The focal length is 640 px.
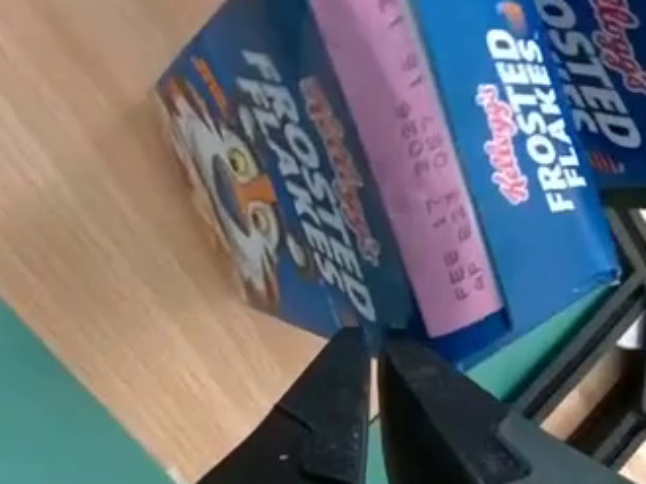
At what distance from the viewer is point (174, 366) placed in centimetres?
20.6

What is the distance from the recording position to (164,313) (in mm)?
205

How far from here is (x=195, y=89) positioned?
15.5 centimetres

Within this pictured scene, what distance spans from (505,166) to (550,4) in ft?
0.181

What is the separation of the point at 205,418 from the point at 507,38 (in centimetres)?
15.7

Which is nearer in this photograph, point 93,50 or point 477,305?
point 477,305

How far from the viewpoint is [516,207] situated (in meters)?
0.101

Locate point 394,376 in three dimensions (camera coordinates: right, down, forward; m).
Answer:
(0.010, 0.018, 0.087)

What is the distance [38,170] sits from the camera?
0.625ft

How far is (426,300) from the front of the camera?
10.0cm

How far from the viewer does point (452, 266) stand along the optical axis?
99 millimetres

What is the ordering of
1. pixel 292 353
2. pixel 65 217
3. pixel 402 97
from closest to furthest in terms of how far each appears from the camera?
1. pixel 402 97
2. pixel 65 217
3. pixel 292 353

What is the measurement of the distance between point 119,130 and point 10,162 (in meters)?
0.032

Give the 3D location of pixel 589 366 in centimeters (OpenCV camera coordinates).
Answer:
(12.5, 5.8, 29.9)

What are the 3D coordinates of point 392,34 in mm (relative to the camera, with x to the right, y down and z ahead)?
(10, -30, 95)

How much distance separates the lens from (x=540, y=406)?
0.291m

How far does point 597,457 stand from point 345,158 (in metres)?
0.262

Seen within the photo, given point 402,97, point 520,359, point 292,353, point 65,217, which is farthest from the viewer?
point 520,359

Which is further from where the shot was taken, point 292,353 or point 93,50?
point 292,353

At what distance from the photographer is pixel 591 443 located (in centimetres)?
30.5

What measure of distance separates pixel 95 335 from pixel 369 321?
11.3 centimetres

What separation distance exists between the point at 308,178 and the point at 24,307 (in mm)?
115

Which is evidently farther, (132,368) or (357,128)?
(132,368)
